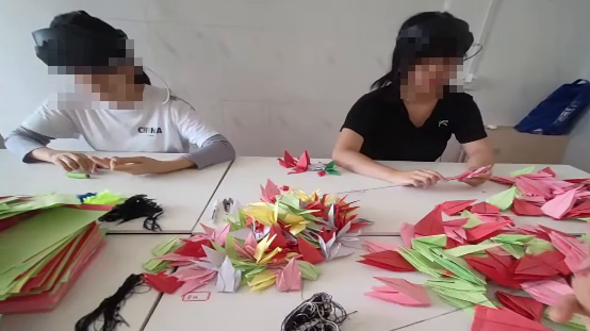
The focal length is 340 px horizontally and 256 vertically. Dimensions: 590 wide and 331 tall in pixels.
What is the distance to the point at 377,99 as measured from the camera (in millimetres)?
1259

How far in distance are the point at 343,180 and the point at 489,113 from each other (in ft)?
5.46

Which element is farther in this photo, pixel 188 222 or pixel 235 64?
pixel 235 64

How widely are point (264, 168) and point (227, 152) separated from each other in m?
0.15

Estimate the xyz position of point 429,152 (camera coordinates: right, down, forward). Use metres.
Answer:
(0.502, -0.063, 1.281)

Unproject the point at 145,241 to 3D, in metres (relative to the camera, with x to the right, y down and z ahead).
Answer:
(-0.288, 0.195, 0.665)

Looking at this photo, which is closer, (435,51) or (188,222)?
(188,222)

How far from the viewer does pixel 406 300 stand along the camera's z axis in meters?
0.43

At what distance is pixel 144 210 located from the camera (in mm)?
759

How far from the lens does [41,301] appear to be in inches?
17.84

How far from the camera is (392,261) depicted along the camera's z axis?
54.9 cm

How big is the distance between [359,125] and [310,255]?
824mm

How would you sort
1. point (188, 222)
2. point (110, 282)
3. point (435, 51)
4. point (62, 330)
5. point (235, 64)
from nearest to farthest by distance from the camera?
point (62, 330), point (110, 282), point (188, 222), point (435, 51), point (235, 64)

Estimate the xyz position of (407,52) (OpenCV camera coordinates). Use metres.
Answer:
(0.365, -0.448, 1.212)

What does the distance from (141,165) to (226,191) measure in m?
0.25

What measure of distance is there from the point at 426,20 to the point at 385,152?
1.590 ft

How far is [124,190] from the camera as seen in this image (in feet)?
2.93

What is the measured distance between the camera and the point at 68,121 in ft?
4.14

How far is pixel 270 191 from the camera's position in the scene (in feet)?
2.56

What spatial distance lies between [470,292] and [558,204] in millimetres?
524

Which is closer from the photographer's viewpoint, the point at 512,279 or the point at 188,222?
the point at 512,279

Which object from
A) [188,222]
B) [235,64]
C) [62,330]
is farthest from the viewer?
[235,64]

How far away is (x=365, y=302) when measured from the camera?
0.45 m
